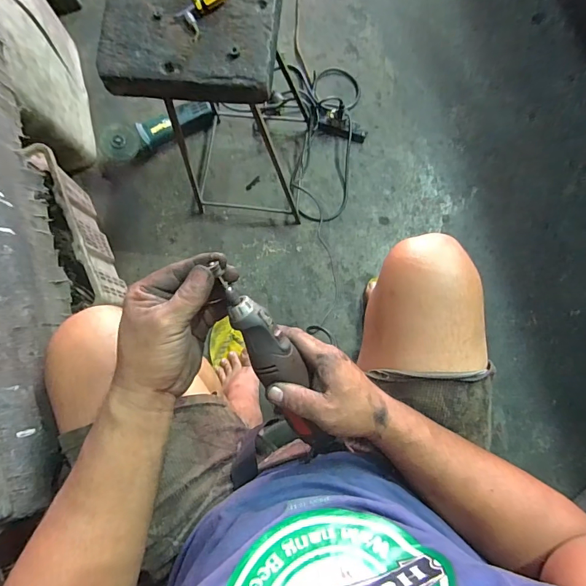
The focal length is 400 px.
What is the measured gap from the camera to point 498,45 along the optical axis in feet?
3.457

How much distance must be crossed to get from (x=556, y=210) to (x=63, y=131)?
122.3 cm

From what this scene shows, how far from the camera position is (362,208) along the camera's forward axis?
3.380 feet

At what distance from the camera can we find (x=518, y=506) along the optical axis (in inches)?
14.46

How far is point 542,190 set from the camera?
1027 mm

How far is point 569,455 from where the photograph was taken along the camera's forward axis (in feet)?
2.902

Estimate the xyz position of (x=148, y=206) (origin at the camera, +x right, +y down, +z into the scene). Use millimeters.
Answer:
(-378, -227, 1082)

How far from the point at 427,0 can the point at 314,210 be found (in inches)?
26.91

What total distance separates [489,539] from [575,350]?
2.518ft

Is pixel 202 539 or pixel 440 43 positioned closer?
pixel 202 539

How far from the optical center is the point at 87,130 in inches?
42.36

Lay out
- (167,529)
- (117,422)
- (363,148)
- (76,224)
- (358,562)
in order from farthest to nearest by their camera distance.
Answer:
(363,148) → (76,224) → (167,529) → (117,422) → (358,562)

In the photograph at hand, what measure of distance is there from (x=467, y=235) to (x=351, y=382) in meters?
0.769

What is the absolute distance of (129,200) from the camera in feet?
3.582

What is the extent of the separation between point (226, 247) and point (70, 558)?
79.4 centimetres

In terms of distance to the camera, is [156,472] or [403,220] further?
[403,220]

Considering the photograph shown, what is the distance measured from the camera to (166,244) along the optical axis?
1051mm

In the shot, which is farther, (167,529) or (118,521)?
(167,529)

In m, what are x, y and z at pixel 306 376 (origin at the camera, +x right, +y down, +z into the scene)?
(0.015, 0.086, 0.410)

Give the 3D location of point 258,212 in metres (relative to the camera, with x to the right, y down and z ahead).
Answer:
(-0.088, -0.206, 1.052)

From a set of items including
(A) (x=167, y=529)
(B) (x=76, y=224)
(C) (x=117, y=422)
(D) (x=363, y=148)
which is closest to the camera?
(C) (x=117, y=422)

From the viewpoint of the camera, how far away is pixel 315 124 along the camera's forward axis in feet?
3.504

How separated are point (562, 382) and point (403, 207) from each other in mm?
570
